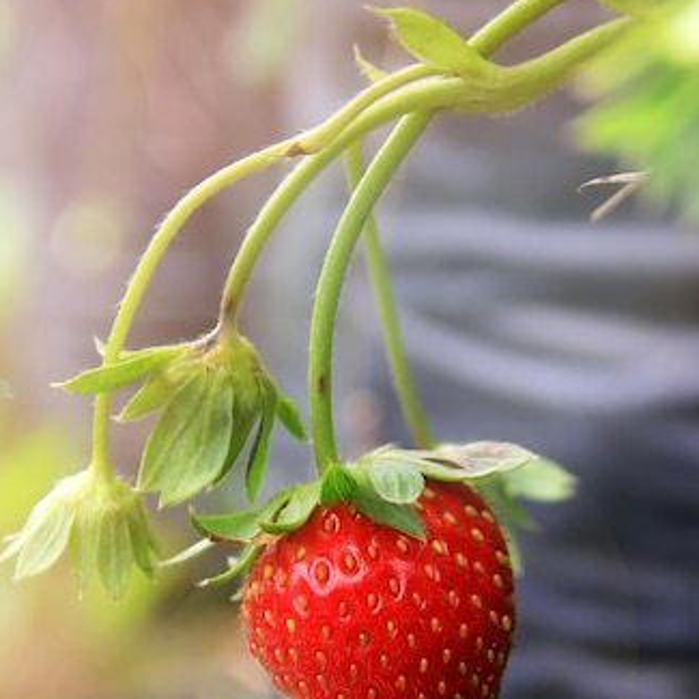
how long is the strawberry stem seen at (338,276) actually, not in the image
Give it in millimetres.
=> It's 39 millimeters long.
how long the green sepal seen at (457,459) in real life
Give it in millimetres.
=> About 20 millimeters.
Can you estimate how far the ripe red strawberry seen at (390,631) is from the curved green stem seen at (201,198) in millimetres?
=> 60 millimeters
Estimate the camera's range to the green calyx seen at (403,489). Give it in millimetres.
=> 258 millimeters.
